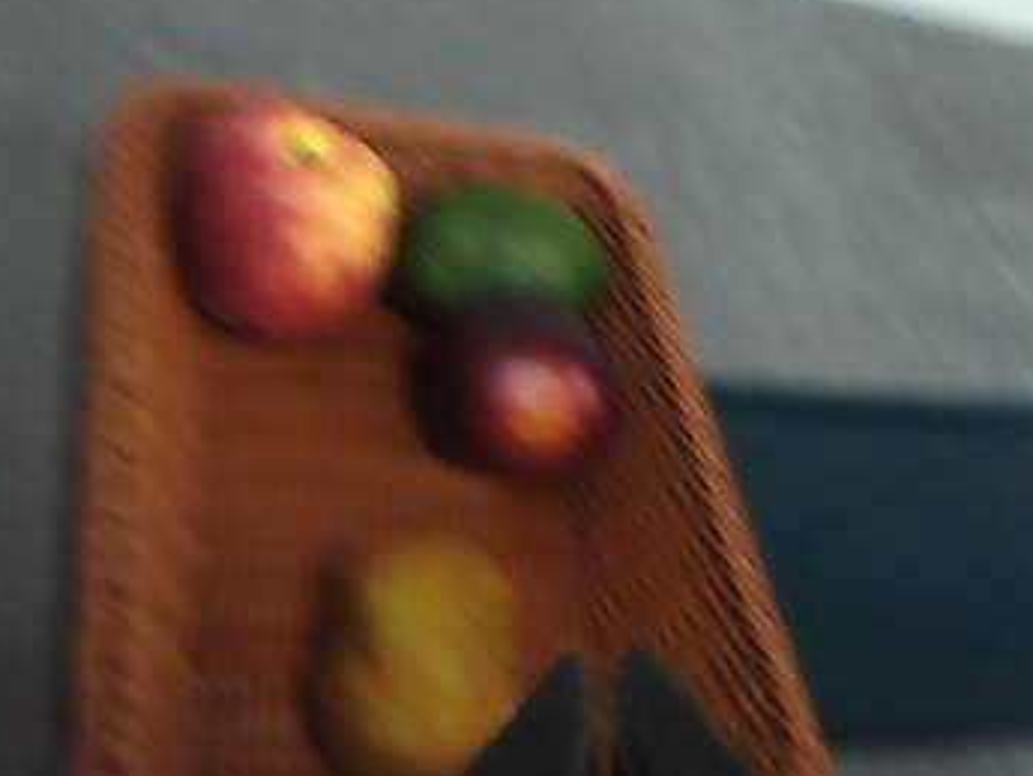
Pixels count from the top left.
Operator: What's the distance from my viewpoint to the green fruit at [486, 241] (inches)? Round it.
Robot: 19 in
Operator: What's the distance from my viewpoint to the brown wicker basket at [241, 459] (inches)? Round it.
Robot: 17 in
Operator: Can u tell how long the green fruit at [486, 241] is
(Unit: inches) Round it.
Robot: 3 in
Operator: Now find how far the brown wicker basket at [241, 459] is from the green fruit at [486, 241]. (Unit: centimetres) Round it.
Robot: 11 cm
